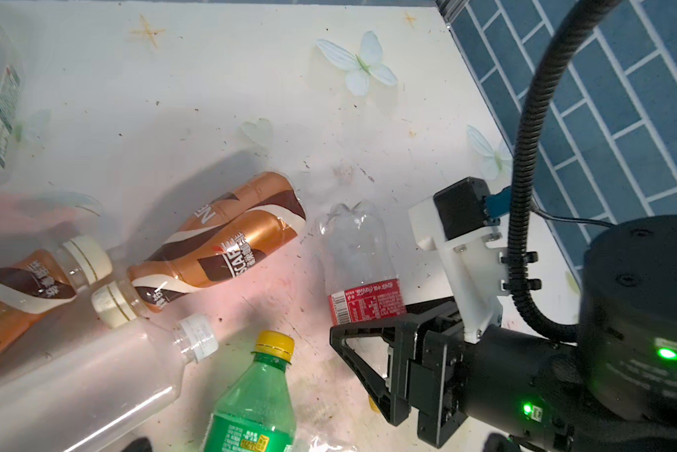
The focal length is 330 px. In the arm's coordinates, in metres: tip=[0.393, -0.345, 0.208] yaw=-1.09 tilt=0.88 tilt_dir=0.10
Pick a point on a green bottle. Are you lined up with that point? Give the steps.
Green bottle: pixel (249, 436)
Spot straight below the gripper: (219, 413)
Offset right in the picture ≈ 0.016 m
Offset up in the picture ≈ -0.012 m
Picture right, in the arm's axes = (cos(yaw), sin(yaw)) = (cos(-1.09), sin(-1.09)) = (0.462, -0.887)
Picture up, in the arm's axes = (-sin(yaw), cos(yaw)) = (0.887, 0.462)
Move = offset right · picture right + offset up · picture up = 0.016 · (0.462, -0.887) + (-0.012) · (0.887, 0.462) = (-0.003, -0.020) m
New position = tip + move = (0.393, -0.345) + (-0.003, -0.020) = (0.390, -0.365) m
Distance to move = √((-0.003)² + (-0.020)²) = 0.02022 m
Lined up (within 0.02 m)? 0.02022 ≥ 0.02, so no
